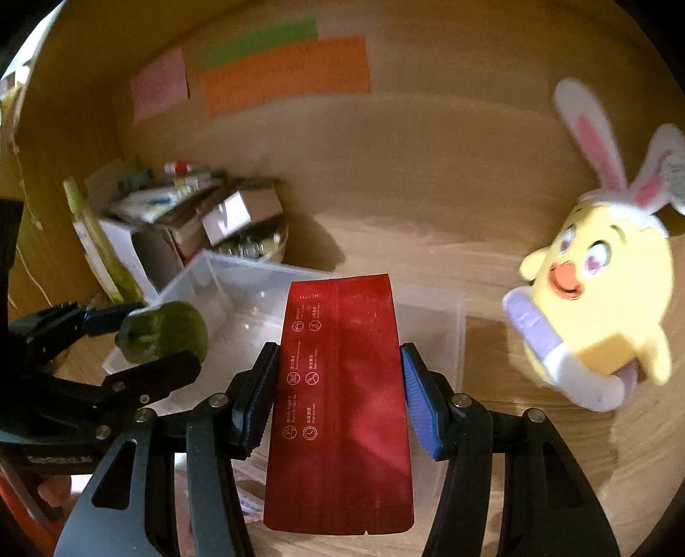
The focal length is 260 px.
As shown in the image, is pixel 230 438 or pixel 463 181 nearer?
pixel 230 438

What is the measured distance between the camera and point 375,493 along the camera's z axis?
0.217 ft

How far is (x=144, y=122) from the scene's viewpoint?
11.19 inches

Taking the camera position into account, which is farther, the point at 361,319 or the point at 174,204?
the point at 174,204

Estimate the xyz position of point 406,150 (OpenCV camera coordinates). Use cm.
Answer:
(6.8, -13.3, 23.2)

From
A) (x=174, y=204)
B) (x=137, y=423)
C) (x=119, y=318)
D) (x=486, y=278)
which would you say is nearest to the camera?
(x=137, y=423)

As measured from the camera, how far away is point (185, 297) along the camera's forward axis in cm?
23.6

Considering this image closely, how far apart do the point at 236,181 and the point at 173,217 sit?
84mm

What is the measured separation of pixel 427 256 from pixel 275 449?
0.27 m

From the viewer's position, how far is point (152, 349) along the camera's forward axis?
4.46 inches

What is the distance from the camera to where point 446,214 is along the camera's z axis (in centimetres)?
26.2

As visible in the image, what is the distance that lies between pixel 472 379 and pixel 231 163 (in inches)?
14.64

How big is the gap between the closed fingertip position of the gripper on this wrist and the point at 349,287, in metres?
0.04

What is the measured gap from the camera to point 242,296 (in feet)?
0.92

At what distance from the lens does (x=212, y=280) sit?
0.27 m

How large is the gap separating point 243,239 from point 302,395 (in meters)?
0.24

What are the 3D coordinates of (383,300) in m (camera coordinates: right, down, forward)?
(0.023, 0.008, 0.128)

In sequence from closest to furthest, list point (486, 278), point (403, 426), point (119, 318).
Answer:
point (403, 426) → point (119, 318) → point (486, 278)

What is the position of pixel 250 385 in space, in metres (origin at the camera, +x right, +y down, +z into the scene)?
(-0.031, 0.035, 0.085)

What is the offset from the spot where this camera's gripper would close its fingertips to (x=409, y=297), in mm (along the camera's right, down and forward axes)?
(55, -26, 70)

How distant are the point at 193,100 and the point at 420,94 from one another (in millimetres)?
282

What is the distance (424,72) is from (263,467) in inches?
14.23

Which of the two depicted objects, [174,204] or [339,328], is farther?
[174,204]

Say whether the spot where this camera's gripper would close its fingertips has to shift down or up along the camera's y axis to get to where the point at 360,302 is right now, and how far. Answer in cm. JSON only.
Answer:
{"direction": "up", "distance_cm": 2.8}

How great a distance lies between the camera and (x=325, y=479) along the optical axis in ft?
0.23

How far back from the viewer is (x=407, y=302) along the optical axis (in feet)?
0.67

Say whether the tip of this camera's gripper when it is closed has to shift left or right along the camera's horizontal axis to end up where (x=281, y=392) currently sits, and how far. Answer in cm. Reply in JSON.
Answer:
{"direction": "left", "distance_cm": 2.3}
